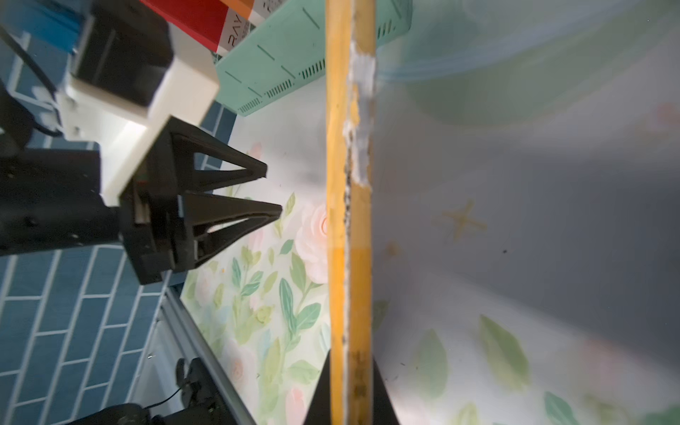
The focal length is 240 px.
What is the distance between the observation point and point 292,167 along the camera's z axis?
0.327 m

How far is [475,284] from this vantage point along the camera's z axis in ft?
0.553

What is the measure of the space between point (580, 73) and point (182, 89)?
9.09 inches

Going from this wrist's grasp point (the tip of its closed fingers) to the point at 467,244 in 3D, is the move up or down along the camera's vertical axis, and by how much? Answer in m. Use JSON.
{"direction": "up", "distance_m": 0.033}

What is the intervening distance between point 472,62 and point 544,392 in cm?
22.3

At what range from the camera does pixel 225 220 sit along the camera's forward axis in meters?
0.165

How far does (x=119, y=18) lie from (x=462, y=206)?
0.206m

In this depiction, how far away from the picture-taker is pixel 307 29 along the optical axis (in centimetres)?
26.5

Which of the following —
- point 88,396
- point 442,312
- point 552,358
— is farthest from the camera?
point 88,396

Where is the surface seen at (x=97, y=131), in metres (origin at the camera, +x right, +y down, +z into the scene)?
(-0.112, -0.037, 0.110)

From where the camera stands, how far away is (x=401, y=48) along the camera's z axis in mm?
245

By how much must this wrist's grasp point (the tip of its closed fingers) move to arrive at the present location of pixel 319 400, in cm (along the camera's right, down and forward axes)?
(-0.7, -0.3, -2.8)

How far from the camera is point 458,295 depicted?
174 mm

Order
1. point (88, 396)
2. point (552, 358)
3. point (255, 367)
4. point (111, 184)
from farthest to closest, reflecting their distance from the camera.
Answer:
point (88, 396), point (255, 367), point (552, 358), point (111, 184)

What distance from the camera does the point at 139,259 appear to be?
143 mm

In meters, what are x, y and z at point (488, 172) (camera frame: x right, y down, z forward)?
(0.109, -0.031, 0.175)

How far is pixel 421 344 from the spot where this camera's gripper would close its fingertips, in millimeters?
116

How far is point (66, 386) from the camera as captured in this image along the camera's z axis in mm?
457

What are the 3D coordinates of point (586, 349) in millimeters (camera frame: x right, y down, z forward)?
(135, 68, 131)

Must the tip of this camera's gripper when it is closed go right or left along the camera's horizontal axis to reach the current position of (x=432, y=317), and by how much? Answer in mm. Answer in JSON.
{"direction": "right", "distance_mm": 70}

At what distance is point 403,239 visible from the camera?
20.8 cm

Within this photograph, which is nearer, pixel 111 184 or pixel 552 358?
pixel 111 184

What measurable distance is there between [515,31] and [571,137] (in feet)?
0.298

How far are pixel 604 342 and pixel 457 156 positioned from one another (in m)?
0.134

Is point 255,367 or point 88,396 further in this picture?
point 88,396

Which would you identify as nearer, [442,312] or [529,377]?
[529,377]

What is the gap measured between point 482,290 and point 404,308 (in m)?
0.061
